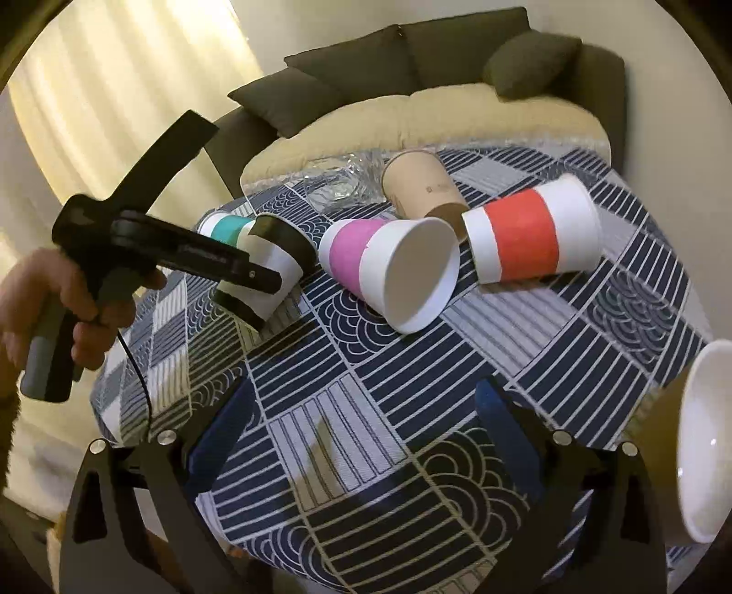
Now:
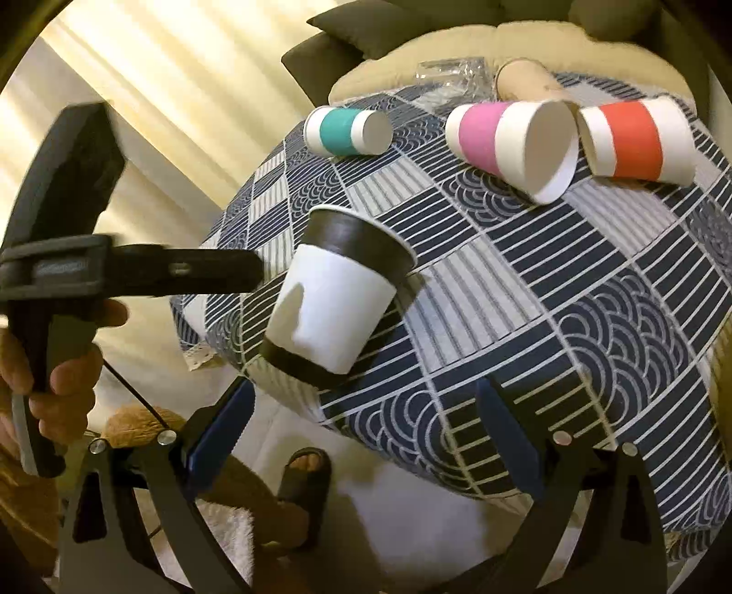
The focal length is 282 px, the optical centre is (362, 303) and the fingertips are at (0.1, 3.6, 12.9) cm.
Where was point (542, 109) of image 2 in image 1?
[410, 234]
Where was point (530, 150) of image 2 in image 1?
[392, 284]
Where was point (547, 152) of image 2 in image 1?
[417, 277]
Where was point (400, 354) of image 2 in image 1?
[279, 492]
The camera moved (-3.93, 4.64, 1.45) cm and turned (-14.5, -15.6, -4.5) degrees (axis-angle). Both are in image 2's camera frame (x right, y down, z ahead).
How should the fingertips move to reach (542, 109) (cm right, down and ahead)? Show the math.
Same point in image 1: (410, 234)
Lens distortion: too large to triangulate
Estimated depth ≈ 11.2 cm
Right of the camera ≈ 10.8 cm
Down from the camera ≈ -11.7 cm
Offset = (right, down, depth) - fingertips = (10.8, -11.7, 11.2) - (0.1, 3.6, 12.9) = (10.7, -15.3, -1.7) cm
Is that point where the fingertips would close? no
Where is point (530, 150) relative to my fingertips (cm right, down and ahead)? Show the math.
Same point in image 1: (392, 284)
Lens distortion: too large to triangulate
Estimated depth ≈ 12.8 cm
Right of the camera ≈ 10.1 cm
Down from the camera ≈ -9.2 cm
Offset = (right, down, depth) - fingertips = (10.1, -9.2, 12.8) - (0.1, 3.6, 12.9) = (10.0, -12.8, -0.1) cm
Is that point where the fingertips would close? no
